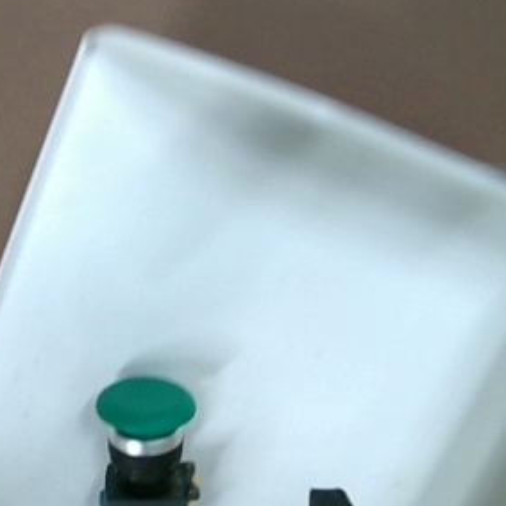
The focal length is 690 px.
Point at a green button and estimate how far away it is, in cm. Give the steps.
Pixel: (143, 408)
Edge pixels: (97, 408), (195, 408)
Size in pixels = 195 − 97 = 98 px
Actual size ≈ 3.7 cm
Distance from the camera = focal length × actual size ÷ size in pixels = 690 × 3.7 ÷ 98 = 26.1 cm
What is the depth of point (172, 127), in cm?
26.2
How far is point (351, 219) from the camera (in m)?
0.277
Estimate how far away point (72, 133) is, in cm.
26.0
